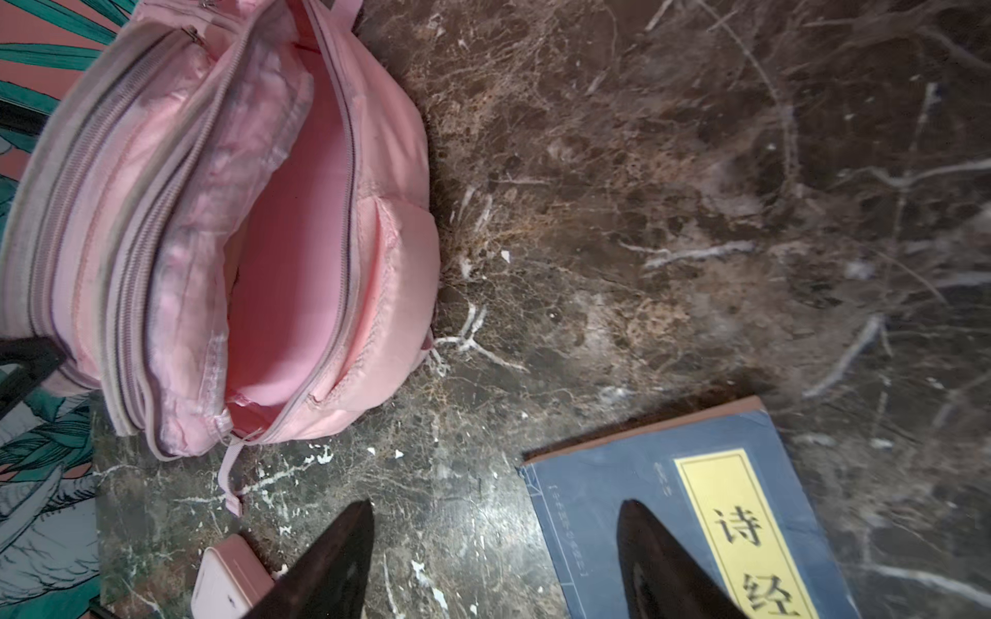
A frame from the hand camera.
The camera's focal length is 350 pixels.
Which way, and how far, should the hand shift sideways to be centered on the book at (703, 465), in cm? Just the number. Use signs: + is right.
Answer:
+10.2
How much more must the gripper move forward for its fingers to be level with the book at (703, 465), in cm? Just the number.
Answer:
5.5
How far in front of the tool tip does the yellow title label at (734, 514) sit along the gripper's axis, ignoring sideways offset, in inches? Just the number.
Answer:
1.6
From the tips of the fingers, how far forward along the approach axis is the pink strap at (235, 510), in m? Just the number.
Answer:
0.184
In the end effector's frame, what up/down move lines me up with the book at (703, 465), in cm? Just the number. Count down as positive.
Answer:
+4.3
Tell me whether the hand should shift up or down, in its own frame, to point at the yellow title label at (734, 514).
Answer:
down
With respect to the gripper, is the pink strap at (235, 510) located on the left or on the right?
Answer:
left
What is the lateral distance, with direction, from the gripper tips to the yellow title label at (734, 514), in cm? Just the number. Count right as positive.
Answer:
+11.3
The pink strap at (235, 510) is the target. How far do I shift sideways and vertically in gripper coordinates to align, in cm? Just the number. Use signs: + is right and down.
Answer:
-26.8, +24.4
